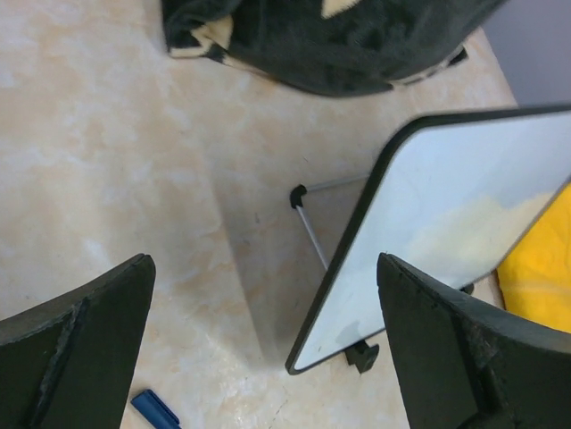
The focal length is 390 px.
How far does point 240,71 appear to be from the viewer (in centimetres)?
38.2

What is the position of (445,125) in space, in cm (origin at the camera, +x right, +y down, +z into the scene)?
(7.4, -4.1, 18.1)

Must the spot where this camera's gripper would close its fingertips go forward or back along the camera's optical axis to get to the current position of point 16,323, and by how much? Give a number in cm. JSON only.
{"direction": "back", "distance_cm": 7.0}

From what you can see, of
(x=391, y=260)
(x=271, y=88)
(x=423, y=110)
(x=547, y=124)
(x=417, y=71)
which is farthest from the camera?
(x=423, y=110)

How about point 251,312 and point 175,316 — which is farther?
point 251,312

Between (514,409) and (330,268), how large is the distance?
0.148 meters

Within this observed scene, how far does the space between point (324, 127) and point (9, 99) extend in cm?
28.8

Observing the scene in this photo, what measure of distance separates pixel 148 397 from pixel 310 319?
0.118 m

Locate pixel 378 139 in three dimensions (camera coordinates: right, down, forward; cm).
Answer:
(11.0, -8.8, 46.4)

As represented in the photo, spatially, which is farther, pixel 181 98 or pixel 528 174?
pixel 181 98

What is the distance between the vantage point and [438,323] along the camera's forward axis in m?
0.098

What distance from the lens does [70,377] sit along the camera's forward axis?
0.275 ft

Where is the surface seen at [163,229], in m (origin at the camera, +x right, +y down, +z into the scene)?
(-0.094, 0.011, 0.292)

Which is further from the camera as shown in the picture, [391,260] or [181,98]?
[181,98]

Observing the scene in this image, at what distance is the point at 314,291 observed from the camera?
34.8cm

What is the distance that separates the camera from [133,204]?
0.285 metres

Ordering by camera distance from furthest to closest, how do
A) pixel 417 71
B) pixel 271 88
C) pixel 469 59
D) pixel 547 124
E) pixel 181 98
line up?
pixel 469 59 → pixel 417 71 → pixel 271 88 → pixel 181 98 → pixel 547 124

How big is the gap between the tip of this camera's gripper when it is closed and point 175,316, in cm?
15.6

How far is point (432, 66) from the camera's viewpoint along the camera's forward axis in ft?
1.447

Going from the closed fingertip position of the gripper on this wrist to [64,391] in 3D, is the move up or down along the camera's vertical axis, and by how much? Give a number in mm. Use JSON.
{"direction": "down", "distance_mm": 19}

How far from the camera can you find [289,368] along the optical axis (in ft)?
0.898

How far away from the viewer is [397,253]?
0.813 feet

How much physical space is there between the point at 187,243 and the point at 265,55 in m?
0.191

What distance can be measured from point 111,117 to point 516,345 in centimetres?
30.6

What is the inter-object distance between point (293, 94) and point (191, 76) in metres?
0.115

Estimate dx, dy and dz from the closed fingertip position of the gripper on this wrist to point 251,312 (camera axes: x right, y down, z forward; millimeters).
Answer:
(-20, 59, 160)

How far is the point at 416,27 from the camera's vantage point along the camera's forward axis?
0.349 meters
